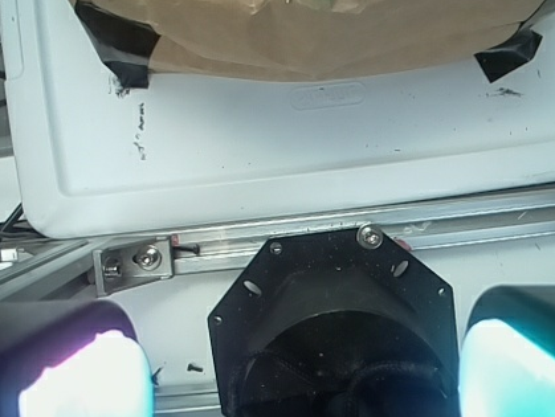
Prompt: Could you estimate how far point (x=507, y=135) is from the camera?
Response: About 268 mm

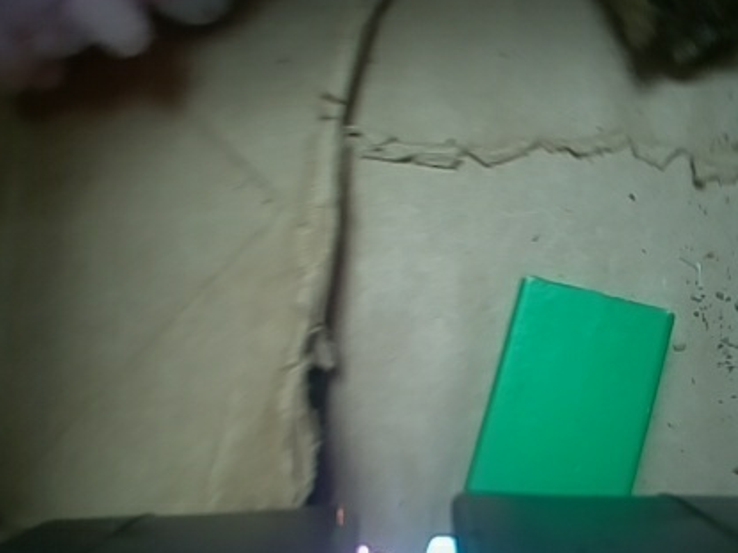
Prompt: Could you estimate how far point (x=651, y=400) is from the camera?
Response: About 102 mm

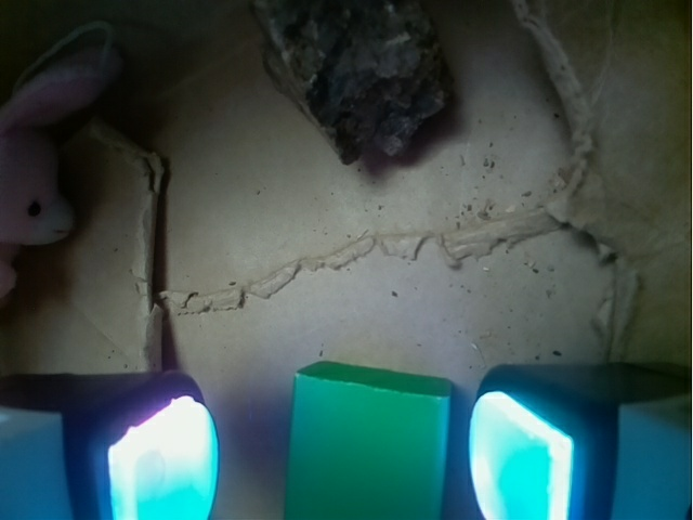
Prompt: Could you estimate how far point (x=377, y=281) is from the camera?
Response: About 74 mm

